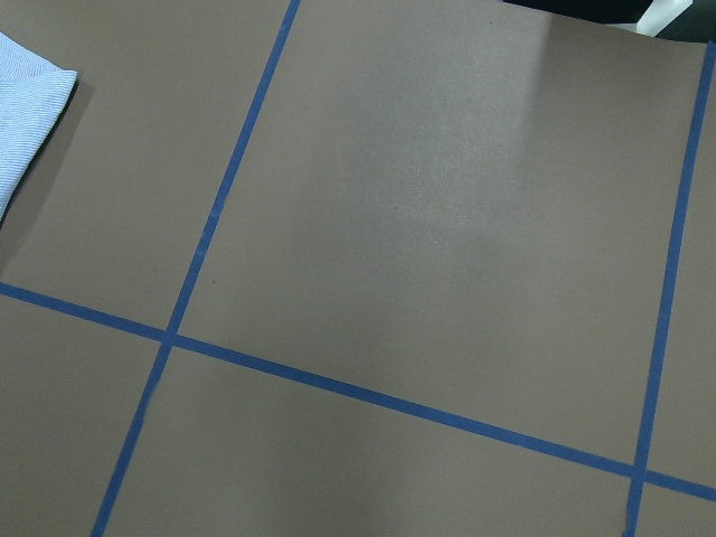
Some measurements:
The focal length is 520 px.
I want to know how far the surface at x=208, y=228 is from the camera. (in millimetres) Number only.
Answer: 463
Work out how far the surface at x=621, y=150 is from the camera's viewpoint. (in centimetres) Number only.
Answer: 47.2
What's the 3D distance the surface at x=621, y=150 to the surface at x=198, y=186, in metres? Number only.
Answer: 0.388
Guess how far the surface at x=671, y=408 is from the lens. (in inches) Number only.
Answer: 16.6
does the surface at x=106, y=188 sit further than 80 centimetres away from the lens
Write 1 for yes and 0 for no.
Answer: 0
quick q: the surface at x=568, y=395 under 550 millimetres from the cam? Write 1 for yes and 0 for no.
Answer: 1
